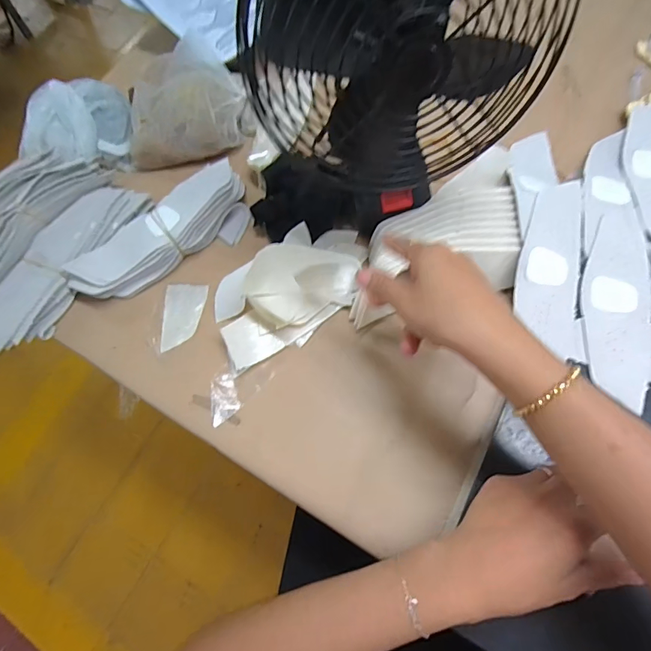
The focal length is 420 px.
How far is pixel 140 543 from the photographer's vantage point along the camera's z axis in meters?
1.066

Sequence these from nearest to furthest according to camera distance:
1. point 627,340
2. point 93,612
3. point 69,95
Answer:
point 627,340 → point 69,95 → point 93,612

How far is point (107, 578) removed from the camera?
103.4cm

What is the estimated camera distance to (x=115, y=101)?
0.524 meters

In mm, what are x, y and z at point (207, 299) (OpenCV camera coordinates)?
(-128, -28, 452)

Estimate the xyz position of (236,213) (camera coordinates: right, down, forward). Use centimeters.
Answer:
(-10.1, -12.8, 47.5)

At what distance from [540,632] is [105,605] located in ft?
3.536

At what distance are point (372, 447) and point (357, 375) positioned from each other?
0.225 ft

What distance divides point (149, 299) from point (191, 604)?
2.905 feet

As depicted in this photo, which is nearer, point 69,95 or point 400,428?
point 400,428

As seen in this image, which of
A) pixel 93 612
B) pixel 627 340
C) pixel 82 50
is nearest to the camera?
pixel 627 340

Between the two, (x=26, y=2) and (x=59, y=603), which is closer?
(x=59, y=603)

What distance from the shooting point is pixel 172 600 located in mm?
1005

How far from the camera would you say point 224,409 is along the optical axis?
401mm

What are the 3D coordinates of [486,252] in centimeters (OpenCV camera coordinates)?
(15.2, -6.9, 39.4)

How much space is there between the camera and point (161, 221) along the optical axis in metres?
0.441

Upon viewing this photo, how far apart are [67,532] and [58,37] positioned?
2.002 m

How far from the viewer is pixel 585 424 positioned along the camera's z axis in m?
0.217

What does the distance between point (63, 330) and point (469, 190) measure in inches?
17.91

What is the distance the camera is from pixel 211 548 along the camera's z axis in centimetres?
105.0

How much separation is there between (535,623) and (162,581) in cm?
99.9

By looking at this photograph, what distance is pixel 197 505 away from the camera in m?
1.090
